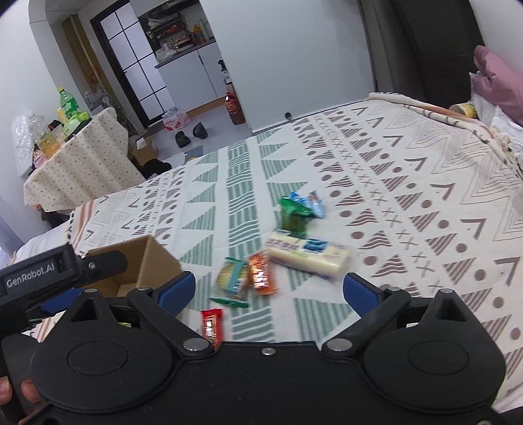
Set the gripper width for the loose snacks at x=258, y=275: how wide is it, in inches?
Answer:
approx. 1.1 inches
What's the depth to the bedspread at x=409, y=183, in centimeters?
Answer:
approx. 34.3 centimeters
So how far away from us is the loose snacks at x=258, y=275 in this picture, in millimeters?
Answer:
approx. 293 millimeters
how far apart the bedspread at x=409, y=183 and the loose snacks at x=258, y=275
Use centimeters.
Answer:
approx. 27.3 centimeters
